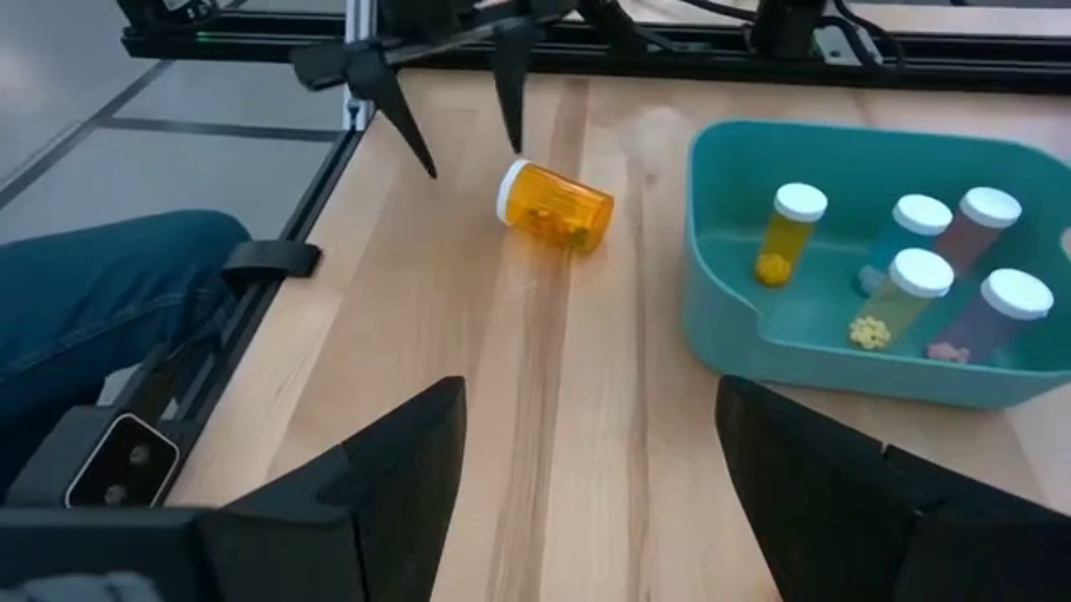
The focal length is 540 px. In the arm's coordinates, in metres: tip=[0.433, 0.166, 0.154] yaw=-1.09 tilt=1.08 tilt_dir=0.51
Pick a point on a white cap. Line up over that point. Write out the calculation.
White cap: pixel (1016, 293)
Spot straight below the gripper: (579, 595)
Gap right in the picture ≈ 0.208 m
Gap up in the picture ≈ 0.111 m
Picture right, in the arm's axes = (cos(yaw), sin(yaw)) = (cos(-1.09), sin(-1.09)) = (0.462, -0.887)
Picture up, in the arm's axes = (-sin(yaw), cos(yaw)) = (0.887, 0.462)
Move = gap right × picture right + gap up × picture up = 0.208 × (0.462, -0.887) + 0.111 × (0.887, 0.462) = (0.195, -0.133) m
Goal = tip + move = (0.433, 0.166) + (0.195, -0.133) = (0.628, 0.033) m
Distance to move = √(0.195² + (-0.133)²) = 0.236 m
Already lined up (within 0.02 m)? 0.236 ≥ 0.02, so no
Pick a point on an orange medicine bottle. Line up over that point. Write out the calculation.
Orange medicine bottle: pixel (559, 209)
Spot straight below the gripper: (579, 595)
Gap right in the picture ≈ -0.002 m
Gap up in the picture ≈ 0.217 m
Picture right, in the arm's axes = (cos(yaw), sin(yaw)) = (cos(-1.09), sin(-1.09)) = (0.462, -0.887)
Picture up, in the arm's axes = (-sin(yaw), cos(yaw)) = (0.887, 0.462)
Move = gap right × picture right + gap up × picture up = -0.002 × (0.462, -0.887) + 0.217 × (0.887, 0.462) = (0.192, 0.102) m
Goal = tip + move = (0.433, 0.166) + (0.192, 0.102) = (0.625, 0.268) m
Distance to move = √(0.192² + 0.102²) = 0.217 m
Already lined up (within 0.02 m)? 0.217 ≥ 0.02, so no
